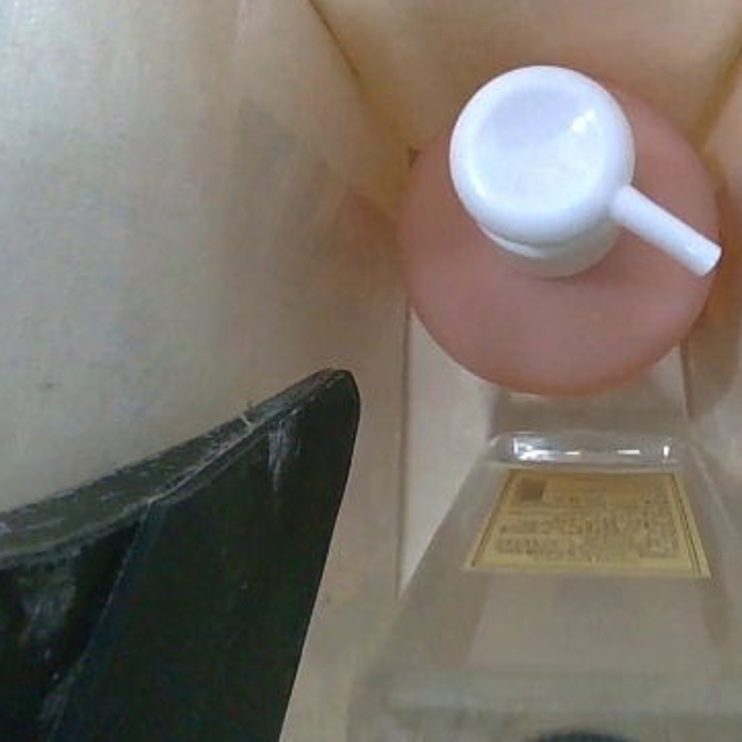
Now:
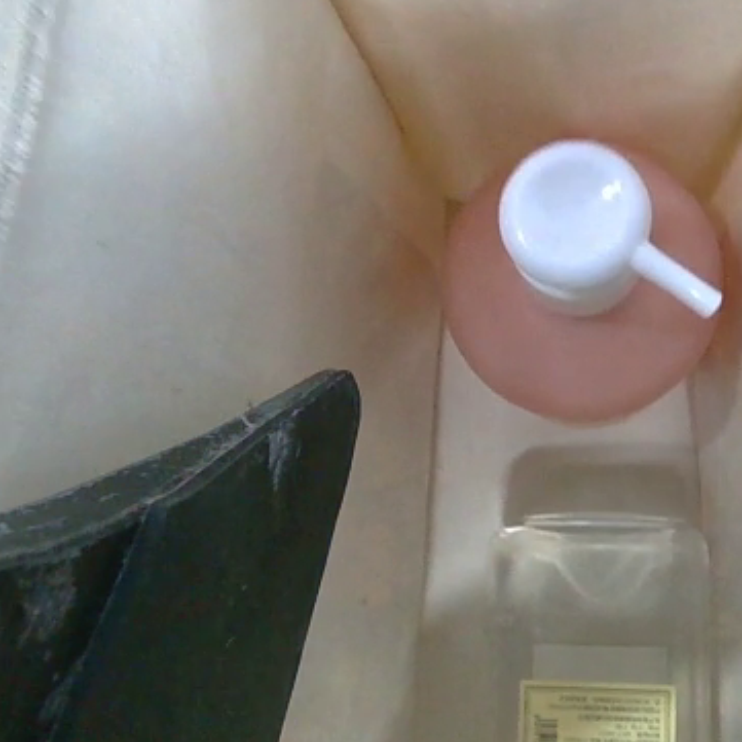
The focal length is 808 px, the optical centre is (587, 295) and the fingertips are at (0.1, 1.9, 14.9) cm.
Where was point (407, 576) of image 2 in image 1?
[378, 569]
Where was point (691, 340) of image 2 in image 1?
[684, 301]
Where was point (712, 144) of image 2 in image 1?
[708, 76]
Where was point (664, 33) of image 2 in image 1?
out of view
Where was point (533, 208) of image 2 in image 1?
[492, 149]
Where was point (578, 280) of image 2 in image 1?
[549, 235]
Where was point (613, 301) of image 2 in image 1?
[592, 258]
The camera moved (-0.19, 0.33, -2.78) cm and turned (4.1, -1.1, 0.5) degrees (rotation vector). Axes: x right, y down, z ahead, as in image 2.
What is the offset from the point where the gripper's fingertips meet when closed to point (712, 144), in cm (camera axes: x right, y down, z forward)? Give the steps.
Match in image 1: (708, 76)
Lens distortion: small
Corrected for the turn = (708, 76) rotated by (-4.1, 1.1, -0.5) degrees = (720, 135)
Disparity in y = 135 − 144 = -9 px, too small to triangulate
Estimated depth ≈ 22.9 cm
Right of the camera = (x − centre x) × depth ÷ focal length = (712 − 587) × 22.9 ÷ 808 = 3.5 cm
Down from the camera = (y − centre y) × depth ÷ focal length = (144 − 295) × 22.9 ÷ 808 = -4.3 cm
From the fingertips = (right, down, depth) − fingertips = (3.5, -4.3, 22.9) − (0.1, 1.9, 14.9) = (3.4, -6.2, 8.0) cm
Between the fingers? no
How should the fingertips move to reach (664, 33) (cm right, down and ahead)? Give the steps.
Match in image 1: out of view, so can't triangulate
Estimated depth ≈ 17.5 cm
Right of the camera = (x − centre x) × depth ÷ focal length = (664 − 587) × 17.5 ÷ 808 = 1.7 cm
Down from the camera = (y − centre y) × depth ÷ focal length = (33 − 295) × 17.5 ÷ 808 = -5.7 cm
From the fingertips = (right, down, depth) − fingertips = (1.7, -5.7, 17.5) − (0.1, 1.9, 14.9) = (1.6, -7.6, 2.6) cm
Between the fingers? no
